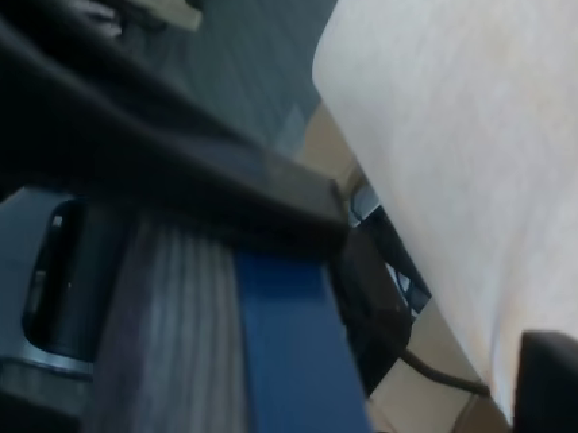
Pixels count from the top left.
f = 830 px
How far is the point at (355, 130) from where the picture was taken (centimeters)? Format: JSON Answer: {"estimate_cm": 55.6}
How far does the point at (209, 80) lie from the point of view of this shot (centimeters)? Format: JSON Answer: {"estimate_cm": 236.6}
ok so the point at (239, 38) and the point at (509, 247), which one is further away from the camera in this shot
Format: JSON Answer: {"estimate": "point at (239, 38)"}
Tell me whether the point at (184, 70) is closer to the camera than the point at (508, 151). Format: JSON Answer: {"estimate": false}
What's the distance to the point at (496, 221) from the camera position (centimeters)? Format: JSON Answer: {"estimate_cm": 42.0}
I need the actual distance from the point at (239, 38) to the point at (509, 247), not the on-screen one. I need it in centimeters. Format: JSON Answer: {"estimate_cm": 189.5}
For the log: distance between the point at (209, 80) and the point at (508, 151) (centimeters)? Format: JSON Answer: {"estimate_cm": 200.5}
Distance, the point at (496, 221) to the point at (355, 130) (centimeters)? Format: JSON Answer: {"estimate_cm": 16.1}
